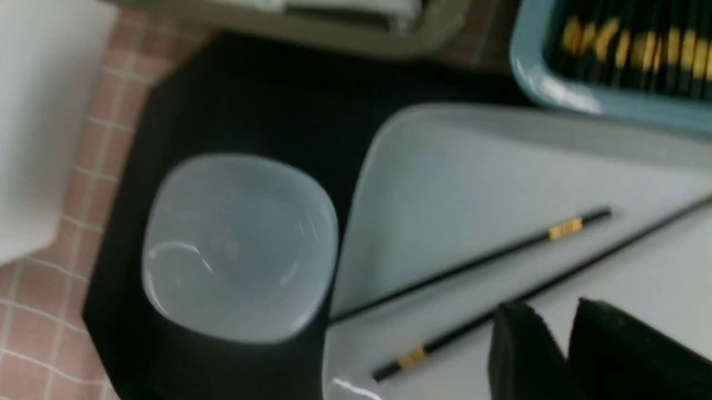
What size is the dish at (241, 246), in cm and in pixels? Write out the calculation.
Actual size: about 13.1 cm
Opposite edges: (147, 224), (333, 270)
Apparent size = sqrt((333 - 147)^2 + (270 - 224)^2) = 192 px
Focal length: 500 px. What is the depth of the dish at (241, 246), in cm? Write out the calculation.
Depth = focal length * actual size / apparent size = 500 * 13.1 / 192 = 34.1 cm
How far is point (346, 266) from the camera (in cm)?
33.5
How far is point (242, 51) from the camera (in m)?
0.353
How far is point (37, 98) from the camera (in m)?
0.308
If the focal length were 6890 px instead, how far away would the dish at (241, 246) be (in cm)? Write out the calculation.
Depth = focal length * actual size / apparent size = 6890 * 13.1 / 192 = 470.1 cm
